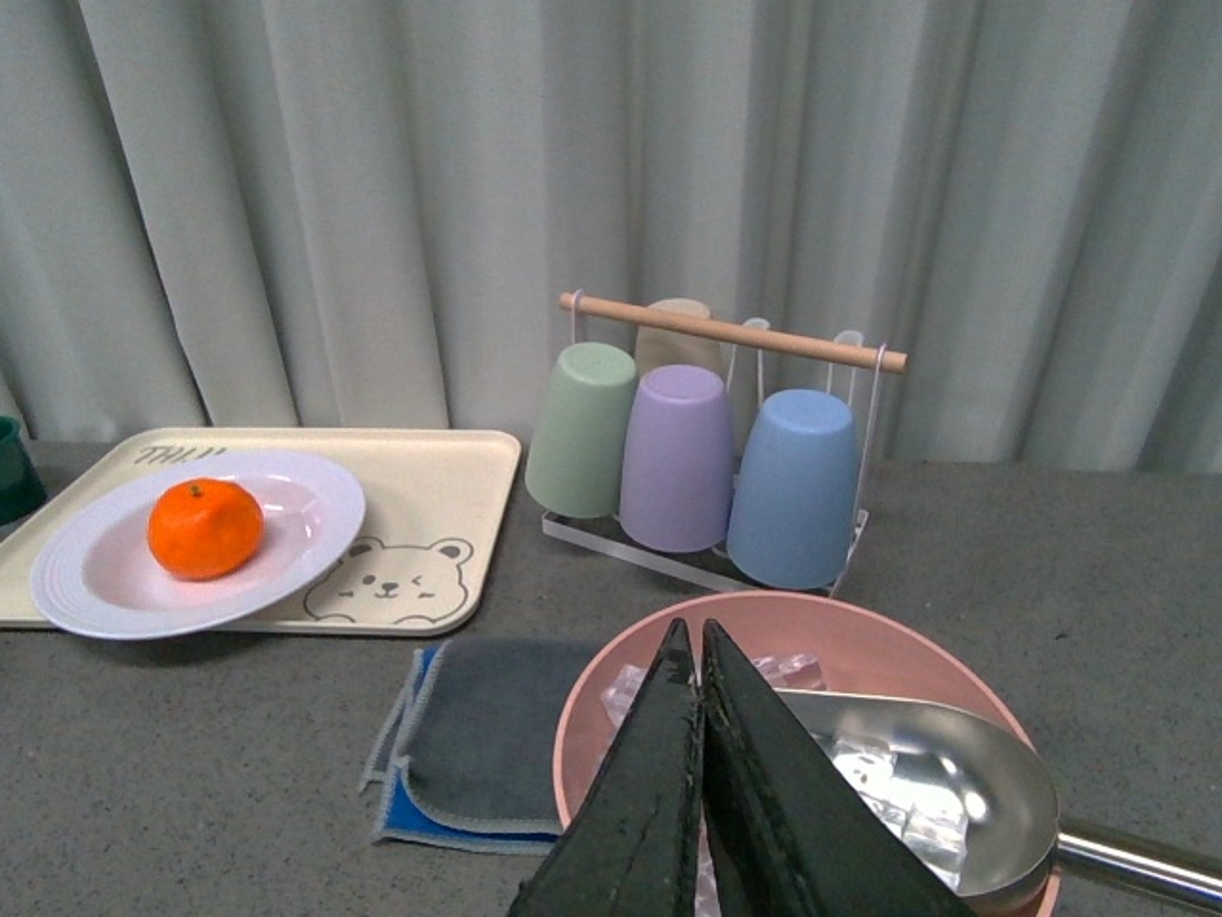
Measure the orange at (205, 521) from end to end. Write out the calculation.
True span ≈ 7.5 cm
Edge pixels: (205, 478), (205, 581)
Span in the image = 581 - 478 = 103 px
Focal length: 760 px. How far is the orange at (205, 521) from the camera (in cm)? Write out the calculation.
Distance from the camera = focal length * true span / span in the image = 760 * 7.5 / 103 = 55.3 cm
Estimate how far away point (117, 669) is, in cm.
49.0
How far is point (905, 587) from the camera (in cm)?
55.7
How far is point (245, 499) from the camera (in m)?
0.565
